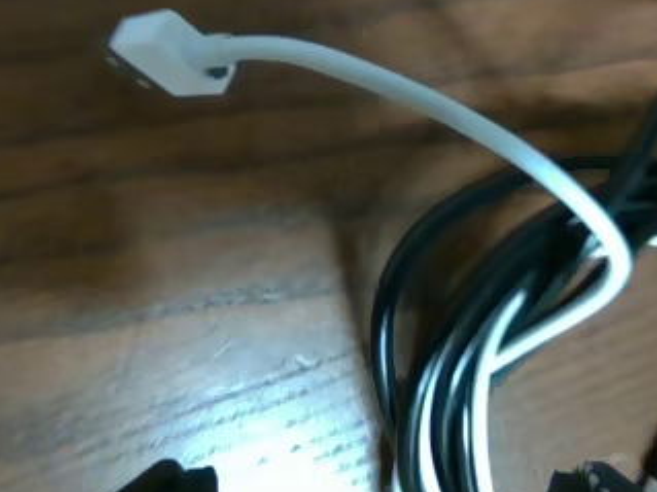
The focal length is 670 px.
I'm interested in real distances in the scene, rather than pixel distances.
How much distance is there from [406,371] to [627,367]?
0.058 m

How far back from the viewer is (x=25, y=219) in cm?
12.1

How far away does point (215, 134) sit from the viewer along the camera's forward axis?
0.126 m

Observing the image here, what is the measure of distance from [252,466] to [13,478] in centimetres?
4.4

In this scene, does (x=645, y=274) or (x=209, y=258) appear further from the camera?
(x=645, y=274)

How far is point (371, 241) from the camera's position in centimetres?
13.7

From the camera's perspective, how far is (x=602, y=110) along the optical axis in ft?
0.471

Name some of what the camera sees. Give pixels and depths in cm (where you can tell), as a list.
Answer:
- small white plug (163, 54): 10.0 cm
- white cable (408, 99)

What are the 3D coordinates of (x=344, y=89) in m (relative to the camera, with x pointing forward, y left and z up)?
(0.130, -0.003, 0.030)

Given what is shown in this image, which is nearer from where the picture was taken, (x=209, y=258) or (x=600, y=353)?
(x=209, y=258)

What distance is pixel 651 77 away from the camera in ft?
0.476

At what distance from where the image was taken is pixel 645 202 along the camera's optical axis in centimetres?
12.7

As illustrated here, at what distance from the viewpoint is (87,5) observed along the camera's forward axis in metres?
0.118

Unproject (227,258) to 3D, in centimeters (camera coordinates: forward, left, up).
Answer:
(13.1, 1.9, -0.2)

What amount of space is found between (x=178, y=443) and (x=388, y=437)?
0.044m

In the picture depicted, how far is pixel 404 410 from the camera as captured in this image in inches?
5.12
